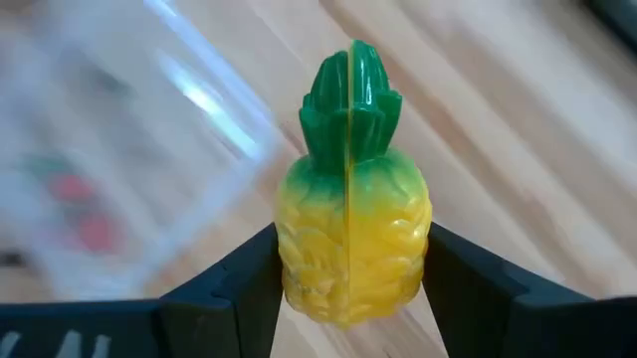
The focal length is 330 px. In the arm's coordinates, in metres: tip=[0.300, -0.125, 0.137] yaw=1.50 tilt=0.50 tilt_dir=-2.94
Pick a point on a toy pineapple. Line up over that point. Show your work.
Toy pineapple: at (350, 199)
Where the gripper would land: (353, 235)
Gap right in the image ≈ 0.001 m
Gap up in the image ≈ 0.011 m
Image right, in the arm's axes = (cos(yaw), sin(yaw)) = (cos(1.50), sin(1.50)) = (0.071, 0.997)
Image up, in the arm's axes = (-sin(yaw), cos(yaw)) = (-0.997, 0.071)
Move = gap right × image right + gap up × image up = 0.001 × (0.071, 0.997) + 0.011 × (-0.997, 0.071) = (-0.011, 0.002) m
New position = tip + move = (0.300, -0.125) + (-0.011, 0.002) = (0.289, -0.123) m
Distance to move = √((-0.011)² + 0.002²) = 0.011 m
Lined up before the move (within 0.02 m)? 0.011 < 0.02, so yes
